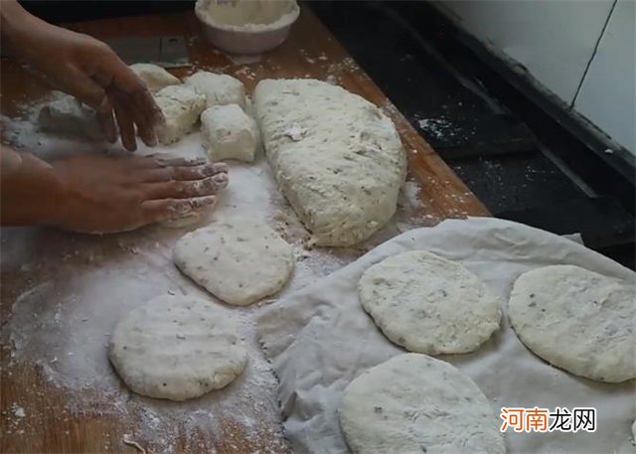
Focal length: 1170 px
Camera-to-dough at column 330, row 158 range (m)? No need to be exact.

1.22 m

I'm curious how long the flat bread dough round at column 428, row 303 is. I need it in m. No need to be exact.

0.14 m

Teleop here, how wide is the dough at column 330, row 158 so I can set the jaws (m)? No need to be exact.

0.13 m

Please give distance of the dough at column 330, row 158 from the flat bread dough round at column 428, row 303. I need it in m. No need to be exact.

0.21 m

